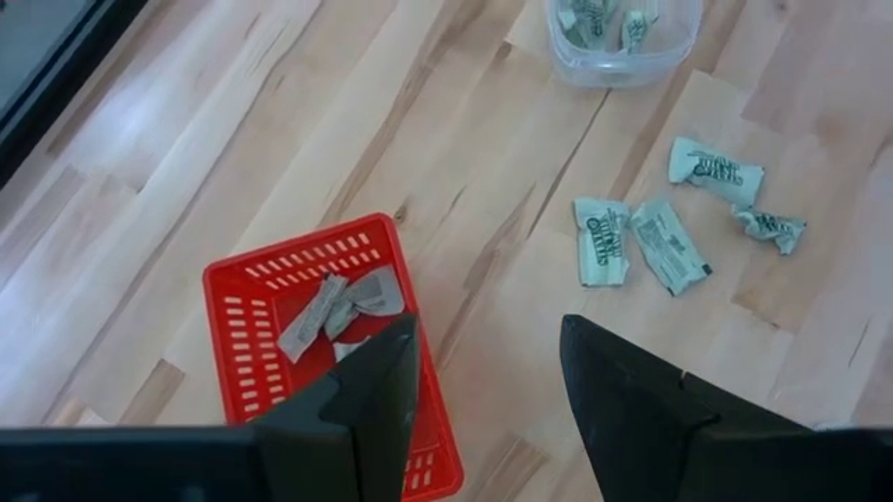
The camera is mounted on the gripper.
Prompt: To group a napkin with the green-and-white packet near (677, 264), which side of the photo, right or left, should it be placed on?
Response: Right.

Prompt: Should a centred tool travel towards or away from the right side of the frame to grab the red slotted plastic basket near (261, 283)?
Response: Away from.

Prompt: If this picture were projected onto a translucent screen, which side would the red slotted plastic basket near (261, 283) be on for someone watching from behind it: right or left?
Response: Right.

